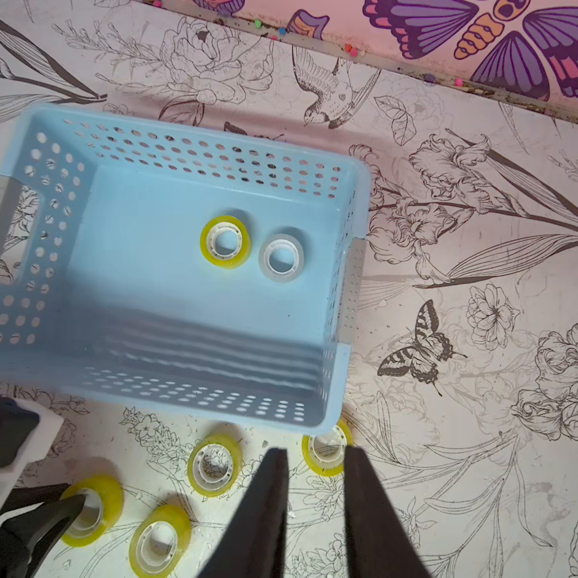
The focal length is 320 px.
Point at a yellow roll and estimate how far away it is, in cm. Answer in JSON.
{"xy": [209, 480], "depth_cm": 29.4}
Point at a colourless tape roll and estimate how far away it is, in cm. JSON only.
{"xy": [282, 251], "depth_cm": 34.4}
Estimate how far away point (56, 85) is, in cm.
37.6
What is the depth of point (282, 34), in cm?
41.3
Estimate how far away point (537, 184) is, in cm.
37.3
